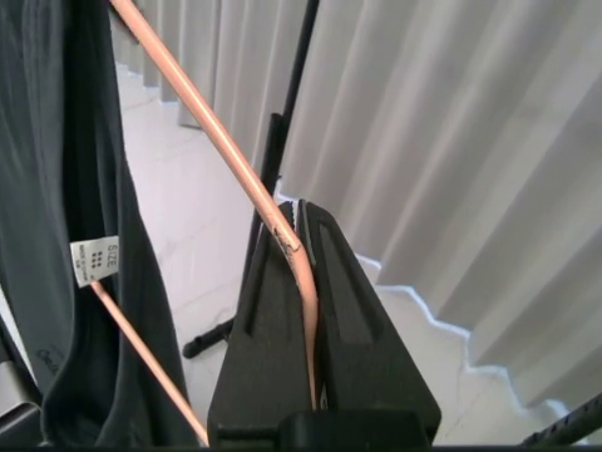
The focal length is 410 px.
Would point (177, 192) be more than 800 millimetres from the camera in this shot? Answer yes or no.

yes

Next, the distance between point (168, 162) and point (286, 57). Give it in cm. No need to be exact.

about 71 centimetres

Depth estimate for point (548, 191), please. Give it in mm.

about 1116 millimetres

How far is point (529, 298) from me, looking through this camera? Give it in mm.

about 1204 millimetres

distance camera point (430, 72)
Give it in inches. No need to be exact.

about 48 inches

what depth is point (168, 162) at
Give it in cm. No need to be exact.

about 184 centimetres

